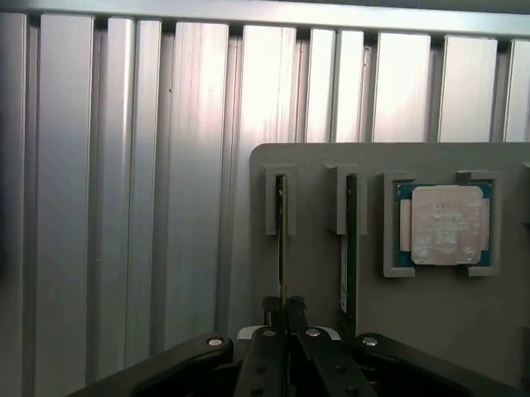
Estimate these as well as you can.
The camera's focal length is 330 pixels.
If you cut the photo vertically between the ram @ column 282, row 240 and the square silver processor @ column 446, row 223, would the square silver processor @ column 446, row 223 be on the left-hand piece?
no
Which of the square silver processor @ column 446, row 223 or the ram @ column 282, row 240 could be slid right, as the camera sees it, without getting any closer to the other?
the square silver processor
To reach the grey holder @ column 431, row 322 from the image centre, should the gripper move away from or towards the image's right edge?
towards
